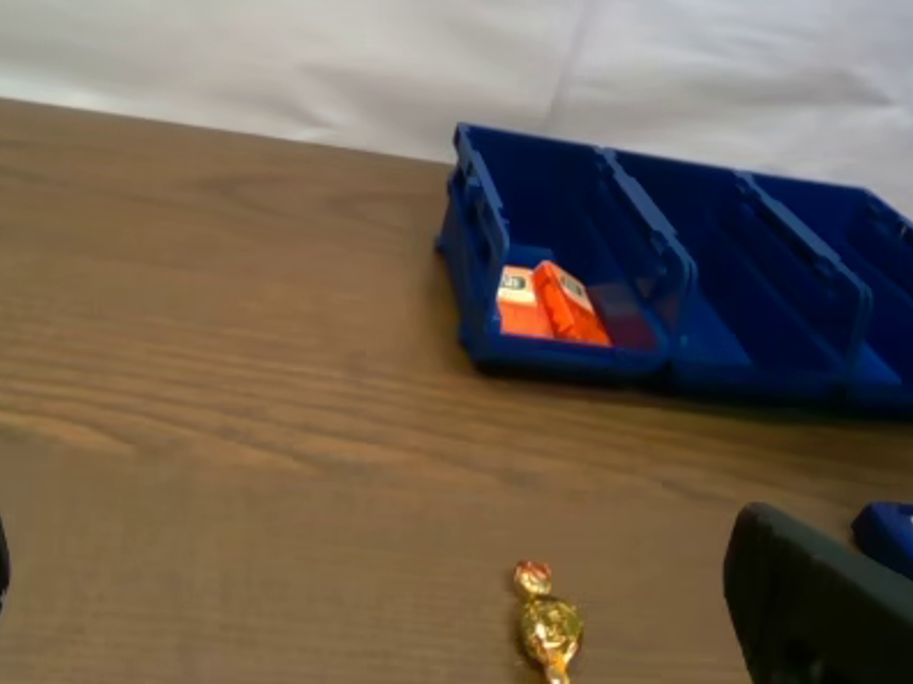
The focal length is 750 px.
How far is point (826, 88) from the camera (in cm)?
59.6
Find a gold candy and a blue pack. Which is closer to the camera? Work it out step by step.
Gold candy: at (547, 616), depth ≈ 26.9 cm
Blue pack: at (911, 537), depth ≈ 31.8 cm
Compare the depths: 26.9 < 31.8
Closer: gold candy
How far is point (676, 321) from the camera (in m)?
0.376
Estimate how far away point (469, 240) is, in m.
0.425
